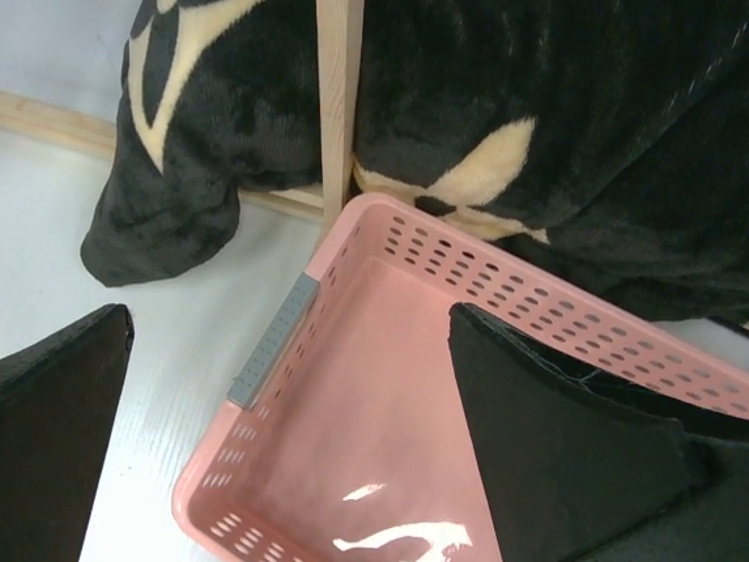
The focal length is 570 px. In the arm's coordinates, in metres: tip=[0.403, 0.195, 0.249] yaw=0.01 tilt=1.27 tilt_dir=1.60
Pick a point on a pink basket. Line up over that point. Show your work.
Pink basket: at (331, 476)
Where the gripper would land: (313, 410)
Offset right in the image ≈ 0.011 m
Offset up in the image ≈ -0.040 m
Image right, in the arm's axes = (cos(yaw), sin(yaw)) = (cos(0.01), sin(0.01)) = (1.000, 0.010)
Image up, in the arm's axes = (-sin(yaw), cos(yaw)) = (-0.010, 1.000)
Move = offset right · image right + offset up · image up = 0.011 · (1.000, 0.010) + (-0.040) · (-0.010, 1.000) = (0.011, -0.040) m
Goal = tip + move = (0.403, 0.195) + (0.011, -0.040) = (0.414, 0.155) m
Distance to move = √(0.011² + (-0.040)²) = 0.041 m
Lined up before the move (within 0.02 m)? 0.041 ≥ 0.02, so no
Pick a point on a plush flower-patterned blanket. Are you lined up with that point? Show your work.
Plush flower-patterned blanket: at (605, 97)
Where the gripper would land: (313, 410)
Offset right in the image ≈ 0.132 m
Offset up in the image ≈ 0.110 m
Image right, in the arm's axes = (cos(yaw), sin(yaw)) = (cos(0.01), sin(0.01)) = (1.000, 0.010)
Image up, in the arm's axes = (-sin(yaw), cos(yaw)) = (-0.010, 1.000)
Move = offset right · image right + offset up · image up = 0.132 · (1.000, 0.010) + 0.110 · (-0.010, 1.000) = (0.131, 0.111) m
Goal = tip + move = (0.403, 0.195) + (0.131, 0.111) = (0.534, 0.306) m
Distance to move = √(0.131² + 0.111²) = 0.172 m
Lined up (within 0.02 m)? 0.172 ≥ 0.02, so no
